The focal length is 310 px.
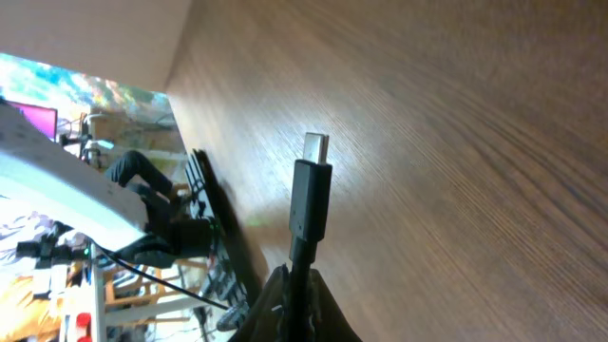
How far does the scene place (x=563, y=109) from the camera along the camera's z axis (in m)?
0.20

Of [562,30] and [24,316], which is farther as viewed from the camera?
[24,316]

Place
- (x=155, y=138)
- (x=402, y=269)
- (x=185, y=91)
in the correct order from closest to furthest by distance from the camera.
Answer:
(x=402, y=269) → (x=185, y=91) → (x=155, y=138)

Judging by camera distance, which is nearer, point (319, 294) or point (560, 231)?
point (319, 294)

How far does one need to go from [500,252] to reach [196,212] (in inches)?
18.27

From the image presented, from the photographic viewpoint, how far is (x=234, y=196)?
20.28 inches

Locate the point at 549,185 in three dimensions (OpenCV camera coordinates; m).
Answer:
(0.163, 0.010, 0.200)

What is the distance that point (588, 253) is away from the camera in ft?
0.60

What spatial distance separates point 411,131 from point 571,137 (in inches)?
4.41

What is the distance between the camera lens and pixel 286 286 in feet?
0.26

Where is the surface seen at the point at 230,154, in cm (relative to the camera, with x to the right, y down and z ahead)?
(-12.4, -2.7, 53.8)

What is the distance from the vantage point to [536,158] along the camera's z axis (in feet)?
0.68

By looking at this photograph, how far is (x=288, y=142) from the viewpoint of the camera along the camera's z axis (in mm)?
415

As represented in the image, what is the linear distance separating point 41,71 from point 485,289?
103.54 inches

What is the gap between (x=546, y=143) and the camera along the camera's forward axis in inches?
8.01

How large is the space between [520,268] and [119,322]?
5.338ft

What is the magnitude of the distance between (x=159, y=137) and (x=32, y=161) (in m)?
2.47

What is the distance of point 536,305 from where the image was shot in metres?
0.20

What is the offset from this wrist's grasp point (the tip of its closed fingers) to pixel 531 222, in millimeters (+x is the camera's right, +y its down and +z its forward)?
(156, 1, 111)

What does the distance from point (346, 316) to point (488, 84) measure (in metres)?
0.25

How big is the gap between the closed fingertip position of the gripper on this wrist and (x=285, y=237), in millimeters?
315

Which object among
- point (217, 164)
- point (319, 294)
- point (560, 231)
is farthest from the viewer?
point (217, 164)

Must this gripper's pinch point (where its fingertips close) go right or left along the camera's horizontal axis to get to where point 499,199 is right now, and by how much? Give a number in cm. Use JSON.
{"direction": "right", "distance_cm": 14.4}

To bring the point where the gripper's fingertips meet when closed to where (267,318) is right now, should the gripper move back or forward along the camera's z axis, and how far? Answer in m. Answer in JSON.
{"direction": "back", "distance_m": 0.031}

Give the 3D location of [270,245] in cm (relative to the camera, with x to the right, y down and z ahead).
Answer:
(-4.3, 10.5, 42.8)

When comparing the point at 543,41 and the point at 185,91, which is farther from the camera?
the point at 185,91

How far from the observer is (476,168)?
0.772ft
